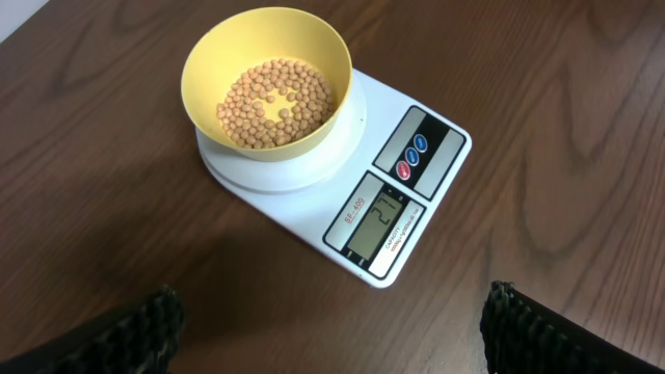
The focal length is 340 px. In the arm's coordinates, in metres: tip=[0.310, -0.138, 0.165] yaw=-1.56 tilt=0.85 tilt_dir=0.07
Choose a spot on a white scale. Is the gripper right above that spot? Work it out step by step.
White scale: pixel (351, 195)
Spot straight below the gripper: (347, 318)
Gap right in the picture ≈ 0.005 m
Gap up in the picture ≈ 0.089 m
Picture right, in the arm's axes = (cos(yaw), sin(yaw)) = (cos(-1.56), sin(-1.56)) = (0.011, -1.000)
Picture up, in the arm's axes = (-sin(yaw), cos(yaw)) = (1.000, 0.011)
Move = gap right × picture right + gap up × picture up = 0.005 × (0.011, -1.000) + 0.089 × (1.000, 0.011) = (0.089, -0.004) m
Target = tip + move = (0.310, -0.138) + (0.089, -0.004) = (0.399, -0.142) m
Length of the move = √(0.089² + (-0.004)²) = 0.089 m
Lined up (within 0.02 m)? 0.089 ≥ 0.02, so no
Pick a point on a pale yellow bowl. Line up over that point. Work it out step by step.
Pale yellow bowl: pixel (266, 34)
Spot straight below the gripper: (347, 318)
Gap right in the picture ≈ -0.061 m
Gap up in the picture ≈ 0.209 m
Picture right, in the arm's axes = (cos(yaw), sin(yaw)) = (cos(-1.56), sin(-1.56)) = (0.011, -1.000)
Picture up, in the arm's axes = (-sin(yaw), cos(yaw)) = (1.000, 0.011)
Move = gap right × picture right + gap up × picture up = -0.061 × (0.011, -1.000) + 0.209 × (1.000, 0.011) = (0.208, 0.063) m
Target = tip + move = (0.310, -0.138) + (0.208, 0.063) = (0.518, -0.075) m
Length of the move = √(0.208² + 0.063²) = 0.217 m
Lined up before the move (within 0.02 m)? 0.217 ≥ 0.02, so no
